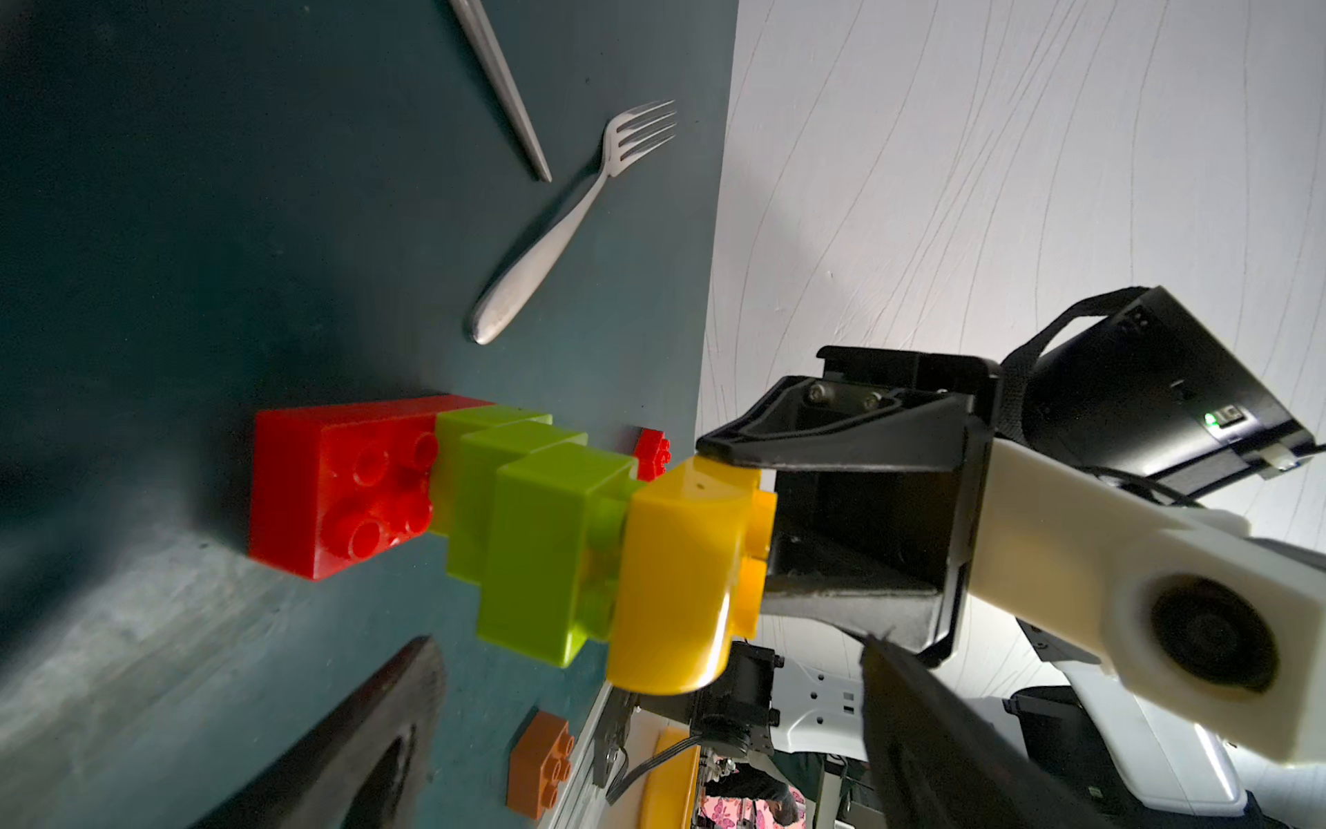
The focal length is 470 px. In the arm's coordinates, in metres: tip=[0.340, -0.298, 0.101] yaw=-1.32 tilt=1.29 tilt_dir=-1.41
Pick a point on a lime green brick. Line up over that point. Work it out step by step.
Lime green brick: pixel (563, 490)
Spot straight below the gripper: (308, 560)
Offset right in the picture ≈ 0.005 m
Offset up in the picture ≈ 0.035 m
Picture right, in the arm's axes = (cos(yaw), sin(yaw)) = (cos(-1.32), sin(-1.32)) = (0.248, -0.969)
Picture up, in the arm's axes = (-sin(yaw), cos(yaw)) = (0.969, 0.248)
Move = offset right × picture right + offset up × picture up = 0.005 × (0.248, -0.969) + 0.035 × (0.969, 0.248) = (0.035, 0.004) m
Target = tip + move = (0.340, -0.298) + (0.035, 0.004) = (0.375, -0.294) m
Length of the move = √(0.035² + 0.004²) = 0.035 m
Lined up before the move (within 0.02 m)? 0.035 ≥ 0.02, so no
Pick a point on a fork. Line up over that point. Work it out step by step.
Fork: pixel (642, 128)
Spot straight below the gripper: (308, 560)
Offset right in the picture ≈ 0.259 m
Offset up in the picture ≈ 0.076 m
Picture right, in the arm's axes = (cos(yaw), sin(yaw)) = (cos(-1.32), sin(-1.32)) = (0.248, -0.969)
Picture up, in the arm's axes = (-sin(yaw), cos(yaw)) = (0.969, 0.248)
Move = offset right × picture right + offset up × picture up = 0.259 × (0.248, -0.969) + 0.076 × (0.969, 0.248) = (0.138, -0.232) m
Target = tip + move = (0.340, -0.298) + (0.138, -0.232) = (0.478, -0.530) m
Length of the move = √(0.138² + (-0.232)²) = 0.270 m
Lined up before the move (within 0.02 m)? 0.270 ≥ 0.02, so no
